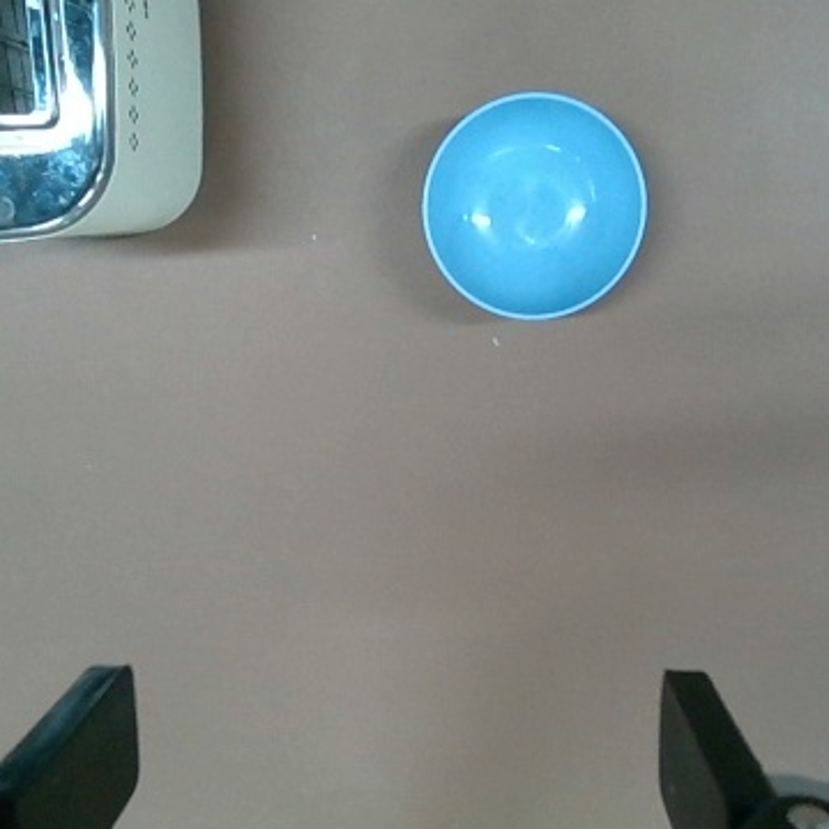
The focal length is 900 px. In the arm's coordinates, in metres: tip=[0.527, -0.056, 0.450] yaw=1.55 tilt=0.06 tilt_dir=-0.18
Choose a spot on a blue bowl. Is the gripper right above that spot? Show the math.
Blue bowl: at (535, 187)
Where the gripper would land: (445, 382)
Offset right in the image: about 0.061 m
Offset up in the image: about 0.127 m
Image right, in the arm's axes = (cos(yaw), sin(yaw)) = (cos(1.55), sin(1.55)) = (0.021, 1.000)
Image up, in the arm's axes = (-sin(yaw), cos(yaw)) = (-1.000, 0.021)
Move = offset right * image right + offset up * image up = 0.061 * (0.021, 1.000) + 0.127 * (-1.000, 0.021) = (-0.126, 0.064) m
New position = tip + move = (0.527, -0.056) + (-0.126, 0.064) = (0.401, 0.008) m
Distance to move = sqrt((-0.126)^2 + 0.064^2) = 0.141 m
Lined up (within 0.02 m)? 0.141 >= 0.02, so no
